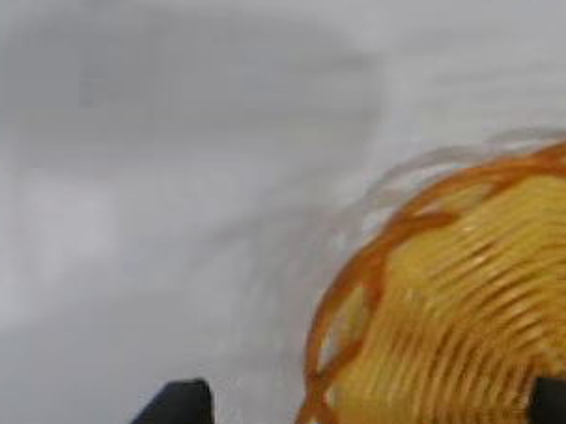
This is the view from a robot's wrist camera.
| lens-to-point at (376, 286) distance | 242 mm. |
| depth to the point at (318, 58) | 247 mm. |
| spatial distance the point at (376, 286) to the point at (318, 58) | 60 mm. |
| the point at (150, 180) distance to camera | 249 mm. |
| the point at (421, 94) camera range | 245 mm. |
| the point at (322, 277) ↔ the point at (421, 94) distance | 53 mm. |
